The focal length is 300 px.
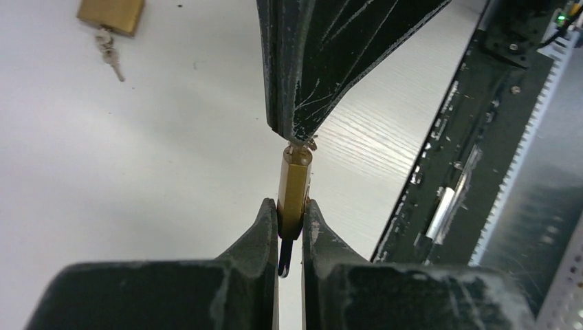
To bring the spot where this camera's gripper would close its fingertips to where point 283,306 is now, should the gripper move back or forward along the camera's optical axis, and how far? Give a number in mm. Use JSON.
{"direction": "back", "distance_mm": 76}

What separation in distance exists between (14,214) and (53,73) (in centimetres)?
17.9

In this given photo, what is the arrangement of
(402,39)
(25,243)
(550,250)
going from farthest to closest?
(550,250)
(25,243)
(402,39)

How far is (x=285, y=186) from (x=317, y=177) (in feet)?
0.864

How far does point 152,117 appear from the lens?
369 millimetres

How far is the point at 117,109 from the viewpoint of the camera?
0.367 metres

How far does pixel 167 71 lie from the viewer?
14.62 inches

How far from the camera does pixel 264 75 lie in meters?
0.106

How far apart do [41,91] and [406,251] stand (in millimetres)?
499

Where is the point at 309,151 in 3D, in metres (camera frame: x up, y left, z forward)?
(0.006, -0.005, 0.119)

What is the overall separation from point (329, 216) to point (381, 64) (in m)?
0.207

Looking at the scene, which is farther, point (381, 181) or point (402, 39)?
point (381, 181)

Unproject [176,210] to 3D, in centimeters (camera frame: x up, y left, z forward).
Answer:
(-5.5, 14.9, 36.8)

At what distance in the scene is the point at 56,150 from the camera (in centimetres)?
36.2

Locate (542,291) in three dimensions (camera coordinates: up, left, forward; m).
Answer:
(-0.164, -0.321, 0.385)

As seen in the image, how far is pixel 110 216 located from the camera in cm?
36.3

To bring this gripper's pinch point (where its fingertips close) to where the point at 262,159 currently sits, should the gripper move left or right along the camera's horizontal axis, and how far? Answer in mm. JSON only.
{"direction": "left", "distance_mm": 40}

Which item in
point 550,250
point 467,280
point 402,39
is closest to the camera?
point 467,280

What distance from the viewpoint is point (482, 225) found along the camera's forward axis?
383 mm

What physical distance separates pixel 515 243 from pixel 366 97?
10.73 inches

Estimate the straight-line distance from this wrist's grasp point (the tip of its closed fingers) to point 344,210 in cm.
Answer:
24.1

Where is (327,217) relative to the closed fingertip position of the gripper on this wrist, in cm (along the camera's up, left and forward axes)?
(-4.7, -4.2, 22.8)

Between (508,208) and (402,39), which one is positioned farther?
(508,208)

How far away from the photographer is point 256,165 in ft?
1.227

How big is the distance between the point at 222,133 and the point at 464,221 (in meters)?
0.331

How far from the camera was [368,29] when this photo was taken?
0.103 meters
